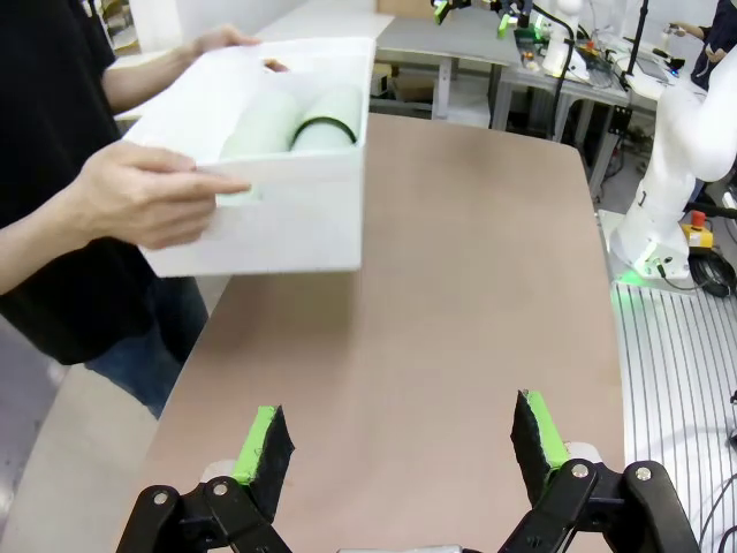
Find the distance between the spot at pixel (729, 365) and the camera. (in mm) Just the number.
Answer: 655
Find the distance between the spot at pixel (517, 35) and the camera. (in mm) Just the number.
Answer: 1970
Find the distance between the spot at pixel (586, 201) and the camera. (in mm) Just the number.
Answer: 763
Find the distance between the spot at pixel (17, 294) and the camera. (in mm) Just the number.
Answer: 399
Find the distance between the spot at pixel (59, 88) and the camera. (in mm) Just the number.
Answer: 355
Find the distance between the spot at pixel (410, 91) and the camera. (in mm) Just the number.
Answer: 2574
